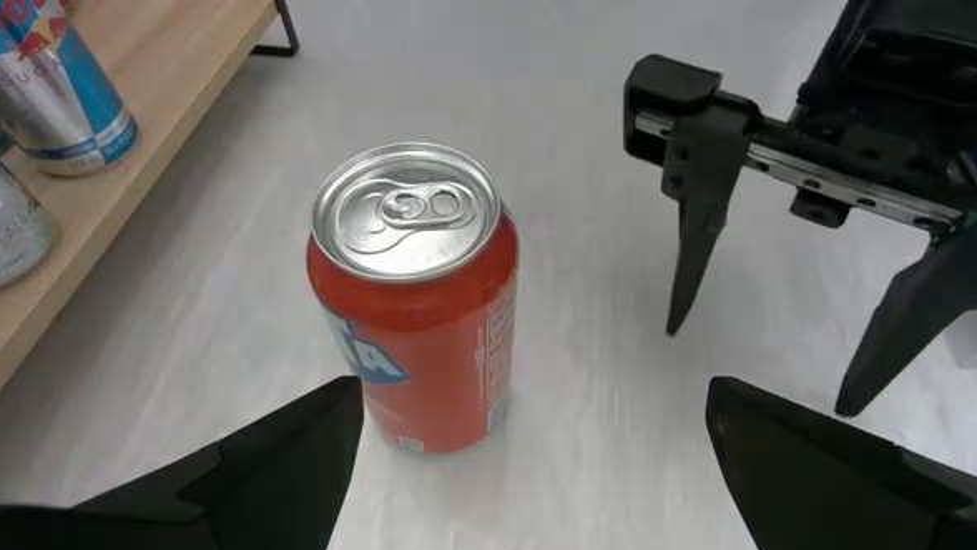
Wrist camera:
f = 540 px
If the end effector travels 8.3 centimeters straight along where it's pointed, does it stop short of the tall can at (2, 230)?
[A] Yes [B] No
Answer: A
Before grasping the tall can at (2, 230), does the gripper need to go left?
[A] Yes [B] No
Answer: A
